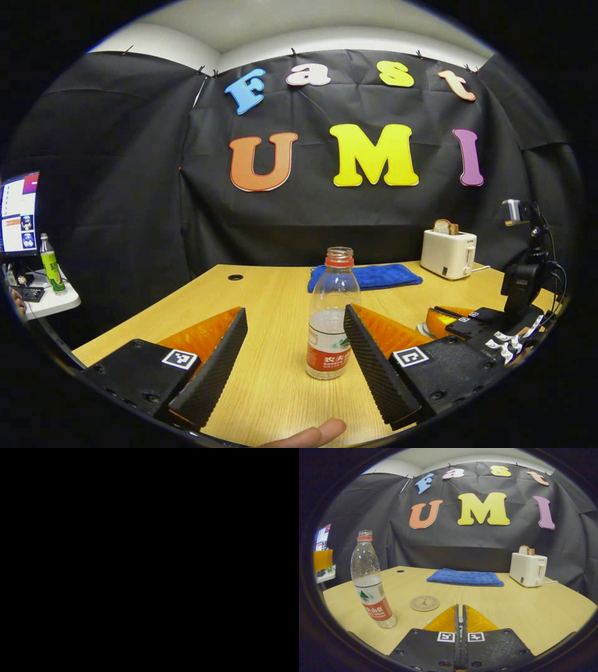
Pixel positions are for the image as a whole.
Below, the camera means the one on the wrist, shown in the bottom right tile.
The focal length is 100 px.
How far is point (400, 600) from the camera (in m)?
0.264
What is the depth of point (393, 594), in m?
0.296
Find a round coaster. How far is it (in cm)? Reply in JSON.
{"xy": [424, 603], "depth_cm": 27.0}
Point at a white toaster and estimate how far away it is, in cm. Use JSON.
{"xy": [529, 569], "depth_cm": 38.1}
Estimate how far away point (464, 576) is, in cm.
51.7
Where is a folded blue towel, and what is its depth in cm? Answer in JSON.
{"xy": [465, 578], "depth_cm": 48.9}
